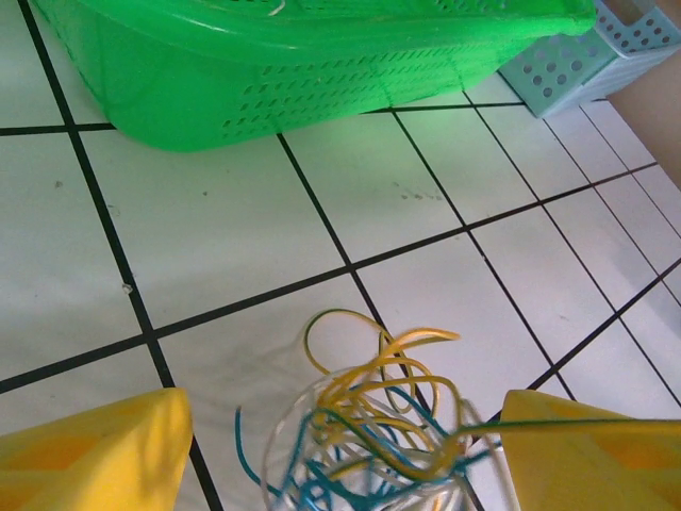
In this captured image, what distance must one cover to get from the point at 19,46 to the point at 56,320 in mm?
132

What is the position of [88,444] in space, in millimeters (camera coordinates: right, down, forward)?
(-42, 32, 71)

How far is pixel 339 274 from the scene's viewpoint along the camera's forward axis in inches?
8.28

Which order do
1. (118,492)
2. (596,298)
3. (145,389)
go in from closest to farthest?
(118,492), (145,389), (596,298)

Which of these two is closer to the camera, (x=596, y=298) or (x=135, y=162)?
(x=135, y=162)

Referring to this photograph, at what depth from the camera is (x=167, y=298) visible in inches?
6.55

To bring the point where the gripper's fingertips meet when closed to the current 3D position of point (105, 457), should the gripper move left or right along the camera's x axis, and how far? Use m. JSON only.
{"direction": "left", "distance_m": 0.037}

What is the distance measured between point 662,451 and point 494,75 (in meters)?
0.408

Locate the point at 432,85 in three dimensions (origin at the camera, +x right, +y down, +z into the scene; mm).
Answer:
(65, -118, 288)

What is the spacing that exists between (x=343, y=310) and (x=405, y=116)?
0.168 m

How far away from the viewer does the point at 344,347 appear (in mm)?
192

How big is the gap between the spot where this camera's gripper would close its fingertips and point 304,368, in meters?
0.088

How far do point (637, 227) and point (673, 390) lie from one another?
16.6 centimetres

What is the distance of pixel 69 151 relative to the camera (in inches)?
6.91

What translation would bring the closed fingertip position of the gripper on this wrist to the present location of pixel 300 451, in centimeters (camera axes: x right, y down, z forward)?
(-1.6, 3.9, 6.4)

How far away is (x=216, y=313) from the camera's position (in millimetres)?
173

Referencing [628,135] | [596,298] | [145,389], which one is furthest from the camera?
[628,135]

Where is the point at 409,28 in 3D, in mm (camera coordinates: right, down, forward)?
(26, -86, 156)

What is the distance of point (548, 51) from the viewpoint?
370 millimetres

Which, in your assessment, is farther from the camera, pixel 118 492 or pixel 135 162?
pixel 135 162

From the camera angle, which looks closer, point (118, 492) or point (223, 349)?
point (118, 492)

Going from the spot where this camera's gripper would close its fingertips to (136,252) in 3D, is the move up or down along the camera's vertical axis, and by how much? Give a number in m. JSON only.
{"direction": "up", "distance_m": 0.036}

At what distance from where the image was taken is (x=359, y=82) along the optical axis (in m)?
0.213

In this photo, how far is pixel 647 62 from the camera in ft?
1.422

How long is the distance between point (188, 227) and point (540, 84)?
354mm

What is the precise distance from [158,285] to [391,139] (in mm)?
180

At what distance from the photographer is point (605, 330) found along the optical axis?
29.2cm
